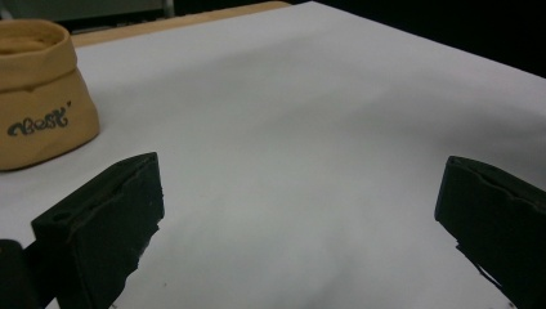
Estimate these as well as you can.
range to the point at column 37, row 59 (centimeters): 17
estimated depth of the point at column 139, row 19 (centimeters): 166
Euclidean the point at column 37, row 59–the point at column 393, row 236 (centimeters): 25
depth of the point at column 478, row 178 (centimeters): 7
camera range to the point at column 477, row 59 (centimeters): 46
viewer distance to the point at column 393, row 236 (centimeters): 19
